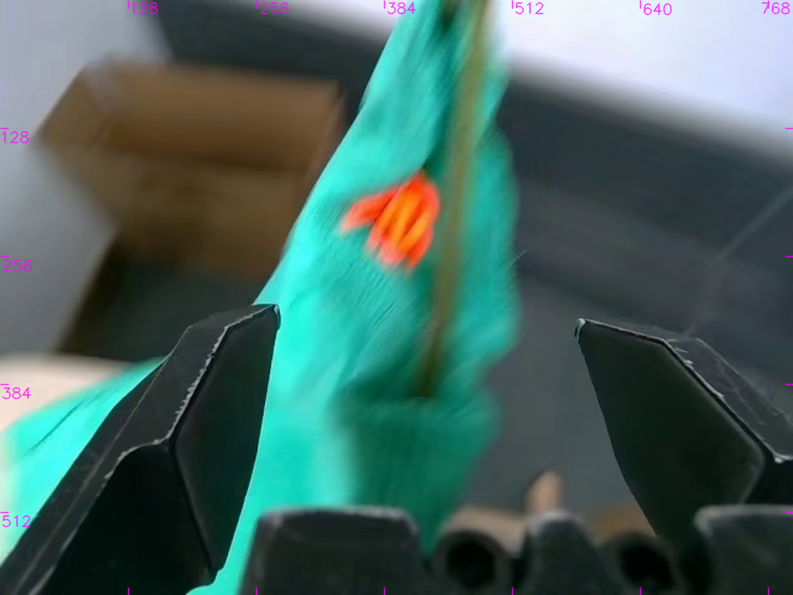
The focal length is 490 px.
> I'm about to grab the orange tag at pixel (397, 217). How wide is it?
0.9 inches.
